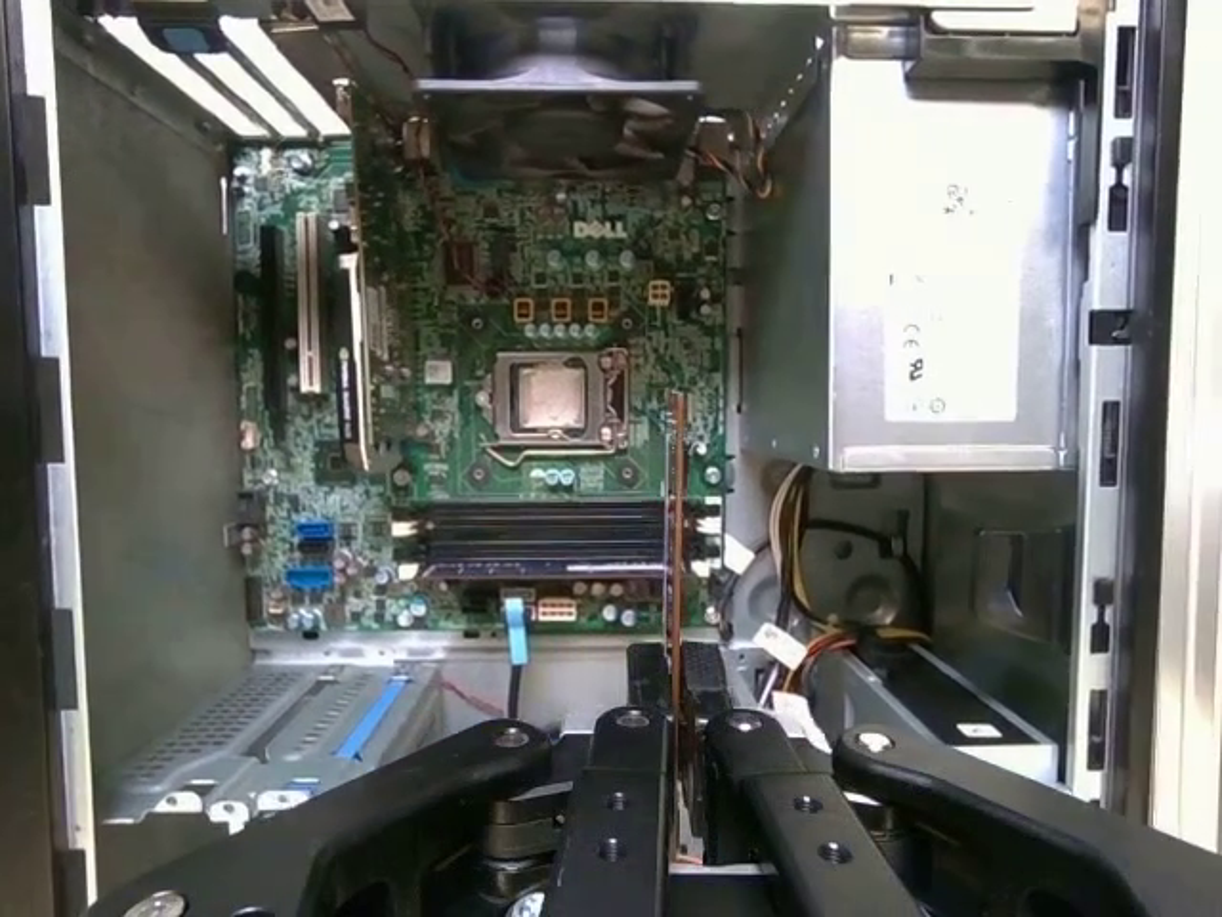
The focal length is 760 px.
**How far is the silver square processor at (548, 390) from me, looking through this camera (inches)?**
14.8

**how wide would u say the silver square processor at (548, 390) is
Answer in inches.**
1.3

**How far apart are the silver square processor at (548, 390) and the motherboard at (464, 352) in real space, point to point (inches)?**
1.8

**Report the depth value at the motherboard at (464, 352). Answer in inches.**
15.0

